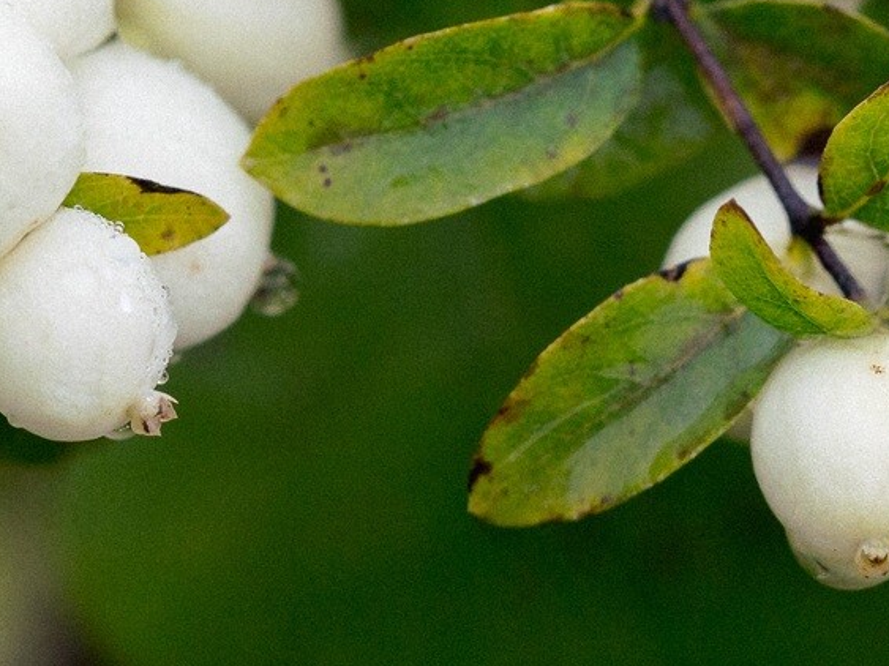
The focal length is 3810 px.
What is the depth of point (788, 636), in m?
0.209
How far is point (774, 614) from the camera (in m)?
0.210
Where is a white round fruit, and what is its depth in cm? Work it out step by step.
Location: (182, 158)
Opposite edges: (120, 44), (243, 311)
Apparent size = sqrt((243 - 120)^2 + (311 - 44)^2) = 294 px
Physical size ≈ 1.1 cm
Depth = focal length * physical size / apparent size = 3810 * 1.1 / 294 = 14.3 cm
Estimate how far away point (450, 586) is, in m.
0.220
